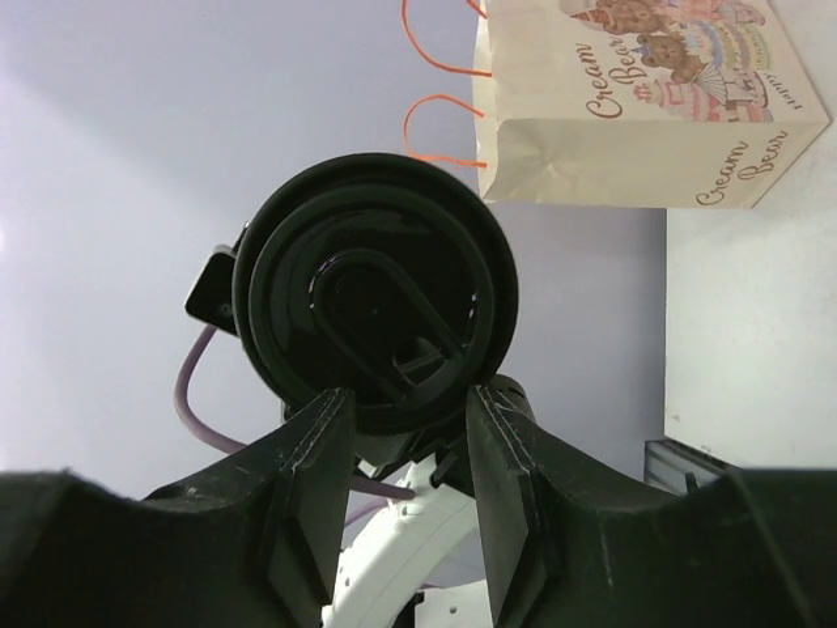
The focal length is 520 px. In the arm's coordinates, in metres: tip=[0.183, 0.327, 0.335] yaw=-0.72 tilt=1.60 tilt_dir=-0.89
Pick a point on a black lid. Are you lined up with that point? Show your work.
Black lid: pixel (373, 295)
Going straight down, the gripper lands at: (405, 377)
Offset right in the picture ≈ 0.016 m, ignoring height (the point only appears left of the landing spot because of the viewpoint)
Offset up in the picture ≈ -0.018 m, ignoring height (the point only appears above the landing spot because of the viewpoint)
Picture right, in the arm's axes = (cos(yaw), sin(yaw)) = (cos(-0.72), sin(-0.72)) = (0.752, -0.659)
Picture up, in the arm's axes = (-sin(yaw), cos(yaw)) = (0.659, 0.752)
Move = offset right * picture right + offset up * picture up = 0.016 * (0.752, -0.659) + (-0.018) * (0.659, 0.752) = (0.000, -0.024) m
Goal = tip + move = (0.183, 0.327) + (0.000, -0.024) = (0.183, 0.303) m
Length of the move = sqrt(0.000^2 + (-0.024)^2) = 0.024 m
Lined up (within 0.02 m)? 0.024 >= 0.02, so no
